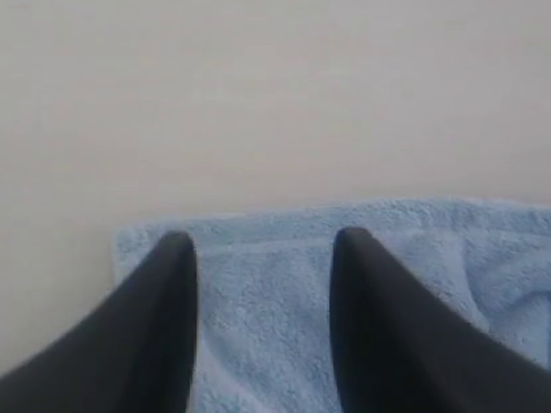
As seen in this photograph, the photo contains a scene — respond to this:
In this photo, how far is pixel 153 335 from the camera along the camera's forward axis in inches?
3.20

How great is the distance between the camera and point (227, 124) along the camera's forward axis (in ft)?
1.444

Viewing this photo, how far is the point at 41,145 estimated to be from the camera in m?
0.434

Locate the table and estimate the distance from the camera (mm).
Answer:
(240,44), 478 mm

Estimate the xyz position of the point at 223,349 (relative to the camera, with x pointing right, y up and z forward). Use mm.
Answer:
(-27, -74, 353)

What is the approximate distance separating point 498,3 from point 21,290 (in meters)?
0.390

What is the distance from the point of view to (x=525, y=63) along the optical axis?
46.0cm

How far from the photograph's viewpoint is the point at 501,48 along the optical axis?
467mm

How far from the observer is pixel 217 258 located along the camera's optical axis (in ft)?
1.253

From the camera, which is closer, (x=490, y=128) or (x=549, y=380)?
(x=549, y=380)

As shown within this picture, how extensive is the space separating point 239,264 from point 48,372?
308 mm

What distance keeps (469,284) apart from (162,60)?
0.857 feet

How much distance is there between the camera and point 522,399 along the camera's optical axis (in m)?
0.067

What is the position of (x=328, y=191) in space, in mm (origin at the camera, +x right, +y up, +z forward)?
(33, 9, 411)

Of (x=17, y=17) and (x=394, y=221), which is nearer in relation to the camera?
(x=394, y=221)

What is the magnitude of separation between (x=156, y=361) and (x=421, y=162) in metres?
0.360

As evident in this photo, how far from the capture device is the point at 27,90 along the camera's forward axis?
0.458 metres

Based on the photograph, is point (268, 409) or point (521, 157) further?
point (521, 157)
